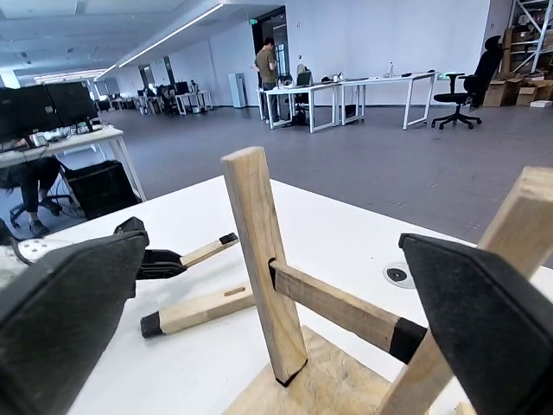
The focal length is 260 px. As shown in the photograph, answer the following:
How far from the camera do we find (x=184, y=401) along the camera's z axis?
27.0cm

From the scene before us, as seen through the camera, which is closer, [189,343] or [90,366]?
[90,366]

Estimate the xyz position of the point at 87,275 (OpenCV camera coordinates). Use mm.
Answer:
(-47, 13, 66)

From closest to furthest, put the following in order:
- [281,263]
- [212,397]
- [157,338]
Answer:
[281,263]
[212,397]
[157,338]

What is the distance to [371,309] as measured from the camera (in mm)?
136

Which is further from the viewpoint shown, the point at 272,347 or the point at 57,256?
the point at 272,347

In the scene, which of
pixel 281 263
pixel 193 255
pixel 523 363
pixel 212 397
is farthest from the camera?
pixel 193 255

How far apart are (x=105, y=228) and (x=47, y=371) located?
701 millimetres

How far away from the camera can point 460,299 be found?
0.067 m

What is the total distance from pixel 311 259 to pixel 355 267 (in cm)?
7.2

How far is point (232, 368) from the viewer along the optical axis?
0.294 metres

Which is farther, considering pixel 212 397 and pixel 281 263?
pixel 212 397

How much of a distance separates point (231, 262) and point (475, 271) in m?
0.431

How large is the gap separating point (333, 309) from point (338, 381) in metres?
0.134

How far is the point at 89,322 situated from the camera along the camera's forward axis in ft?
0.215

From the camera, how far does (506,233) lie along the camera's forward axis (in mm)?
82

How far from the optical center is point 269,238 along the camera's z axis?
0.186 m

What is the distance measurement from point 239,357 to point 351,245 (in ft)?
0.858

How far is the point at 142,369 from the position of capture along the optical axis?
30.7 centimetres

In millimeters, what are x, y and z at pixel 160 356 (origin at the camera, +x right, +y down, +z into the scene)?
(-140, 163, 319)

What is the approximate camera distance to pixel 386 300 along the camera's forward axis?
34.8cm

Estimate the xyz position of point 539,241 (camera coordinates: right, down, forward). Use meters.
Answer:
(0.080, 0.006, 0.079)

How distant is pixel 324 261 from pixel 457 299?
372 millimetres
